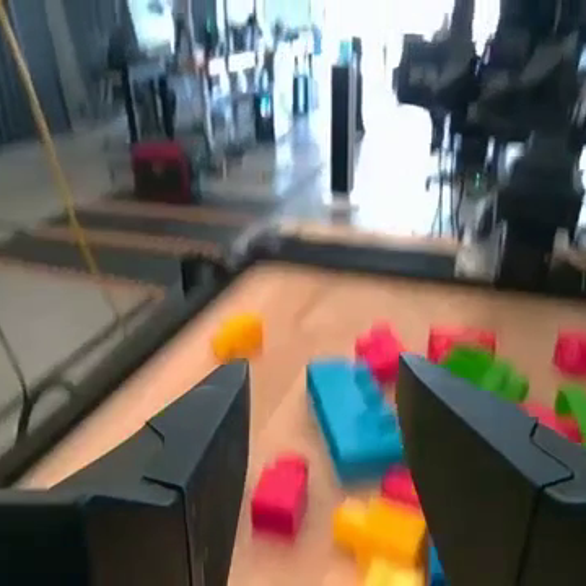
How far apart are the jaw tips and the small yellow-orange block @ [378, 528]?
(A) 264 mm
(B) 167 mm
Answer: (A) 264 mm
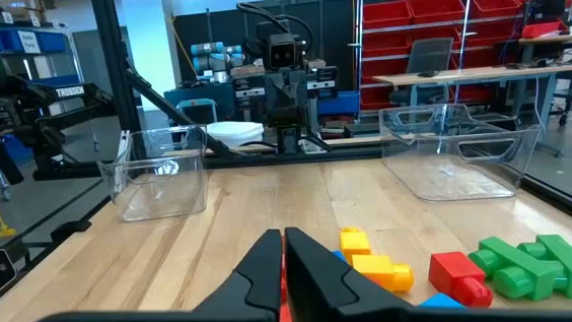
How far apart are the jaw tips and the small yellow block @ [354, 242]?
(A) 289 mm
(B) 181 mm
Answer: (A) 289 mm
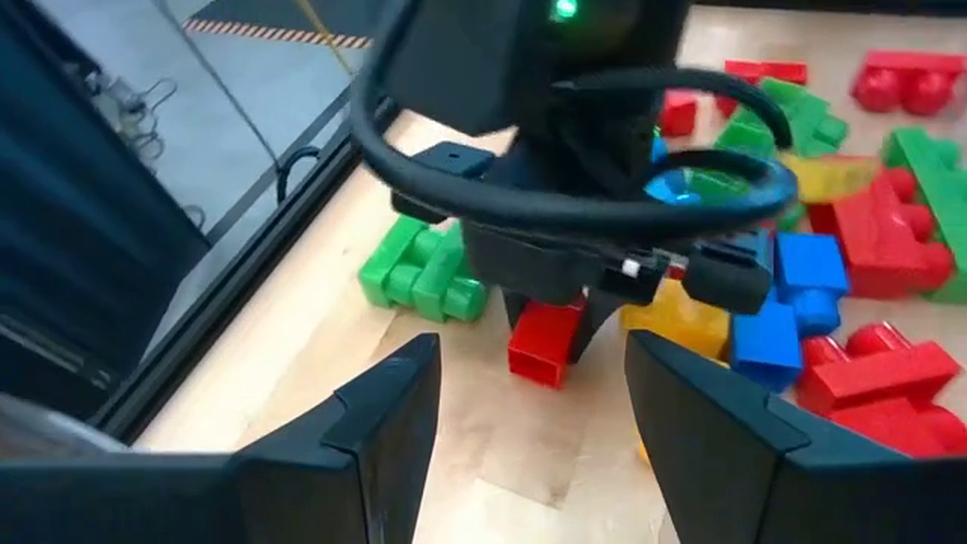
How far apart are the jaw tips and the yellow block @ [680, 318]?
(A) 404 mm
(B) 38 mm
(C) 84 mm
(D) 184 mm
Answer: (D) 184 mm
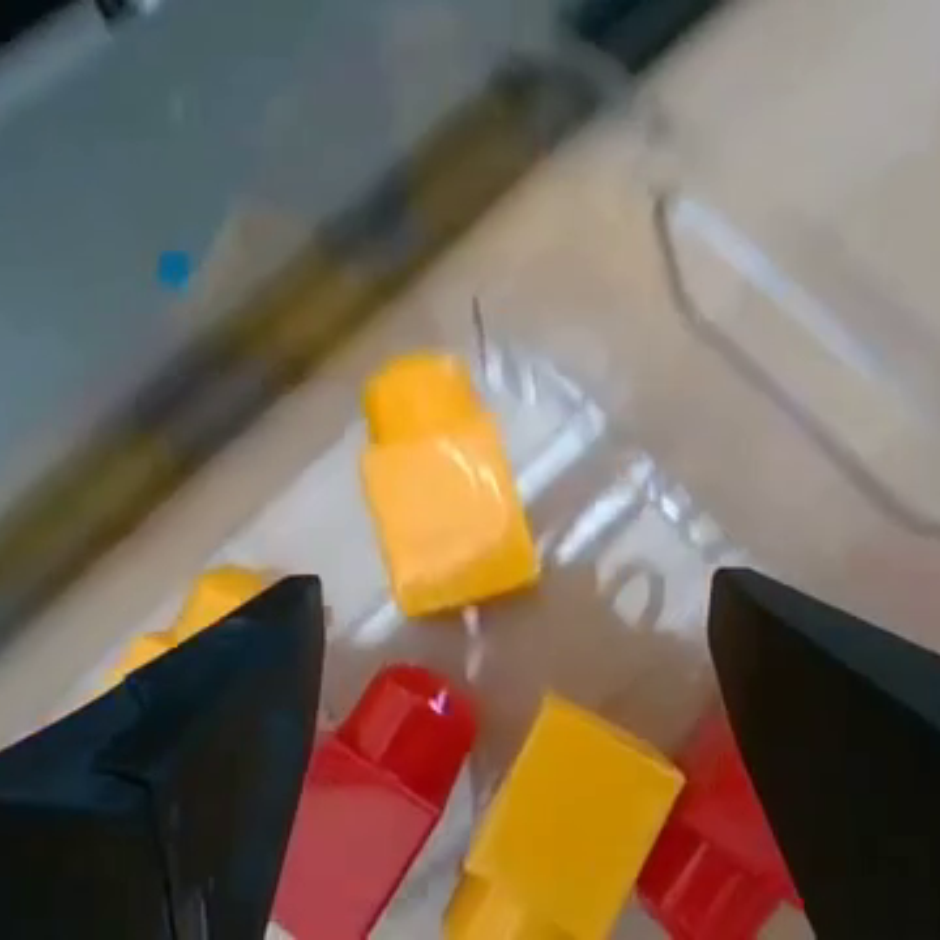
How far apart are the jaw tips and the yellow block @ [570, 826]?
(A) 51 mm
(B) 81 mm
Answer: (B) 81 mm
